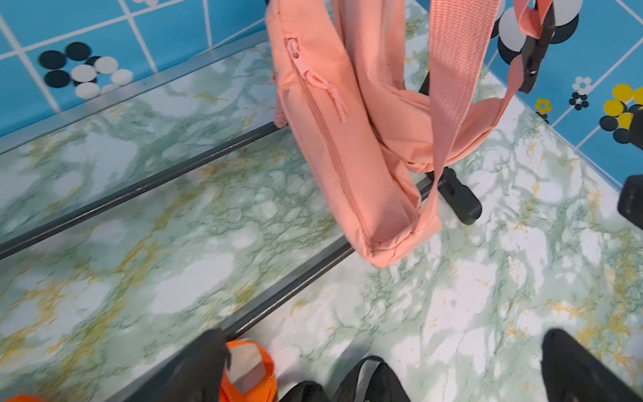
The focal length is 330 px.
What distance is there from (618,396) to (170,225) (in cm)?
42.3

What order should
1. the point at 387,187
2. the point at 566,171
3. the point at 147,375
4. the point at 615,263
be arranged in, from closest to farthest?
the point at 387,187 → the point at 147,375 → the point at 615,263 → the point at 566,171

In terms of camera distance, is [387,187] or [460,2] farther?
[387,187]

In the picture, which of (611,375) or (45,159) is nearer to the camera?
(611,375)

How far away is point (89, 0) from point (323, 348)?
45.0 centimetres

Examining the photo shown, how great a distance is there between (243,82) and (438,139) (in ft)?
1.233

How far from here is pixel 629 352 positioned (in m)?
0.391

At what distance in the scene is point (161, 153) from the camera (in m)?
0.449

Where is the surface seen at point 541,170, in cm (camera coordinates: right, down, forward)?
(35.6, -4.6, 48.3)

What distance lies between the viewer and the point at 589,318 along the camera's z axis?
0.404 meters

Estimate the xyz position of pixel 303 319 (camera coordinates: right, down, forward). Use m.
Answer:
(-0.016, 0.120, 0.390)

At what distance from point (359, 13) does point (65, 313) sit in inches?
15.53

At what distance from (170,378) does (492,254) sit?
1.415ft

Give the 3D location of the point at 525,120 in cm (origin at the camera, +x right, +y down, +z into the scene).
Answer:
(35.9, -13.3, 51.9)

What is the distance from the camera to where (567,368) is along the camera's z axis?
2.81 inches

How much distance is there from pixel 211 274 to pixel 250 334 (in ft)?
0.249

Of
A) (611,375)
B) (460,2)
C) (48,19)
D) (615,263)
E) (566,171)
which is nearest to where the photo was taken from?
(611,375)

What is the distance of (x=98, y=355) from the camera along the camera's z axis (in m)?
0.371

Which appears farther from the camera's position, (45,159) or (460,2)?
(45,159)

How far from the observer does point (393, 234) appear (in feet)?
1.045

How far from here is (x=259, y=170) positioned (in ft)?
1.480

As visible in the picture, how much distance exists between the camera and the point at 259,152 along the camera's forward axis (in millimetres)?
461

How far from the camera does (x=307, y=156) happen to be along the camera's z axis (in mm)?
317
